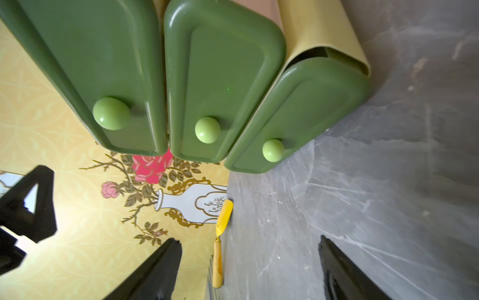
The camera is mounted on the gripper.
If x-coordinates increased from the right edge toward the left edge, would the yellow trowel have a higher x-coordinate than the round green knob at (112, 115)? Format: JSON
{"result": "no"}
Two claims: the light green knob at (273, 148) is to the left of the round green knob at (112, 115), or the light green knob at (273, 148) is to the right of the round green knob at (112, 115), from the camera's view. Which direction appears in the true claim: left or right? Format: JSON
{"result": "right"}
